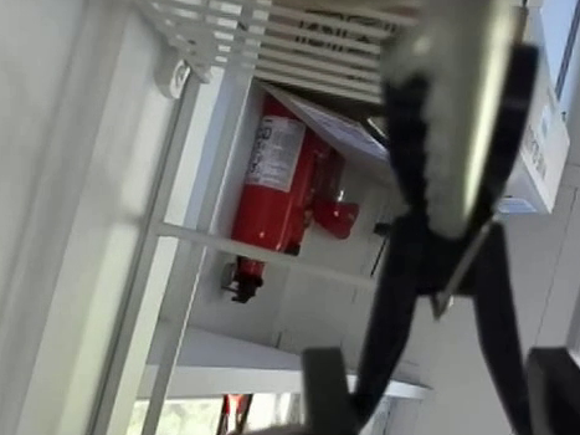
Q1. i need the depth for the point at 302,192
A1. ~1.290 m

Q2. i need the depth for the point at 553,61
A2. ~1.063 m

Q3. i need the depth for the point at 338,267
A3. ~1.467 m

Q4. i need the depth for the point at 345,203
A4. ~1.405 m

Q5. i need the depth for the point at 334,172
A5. ~1.380 m

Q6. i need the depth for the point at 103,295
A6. ~0.325 m

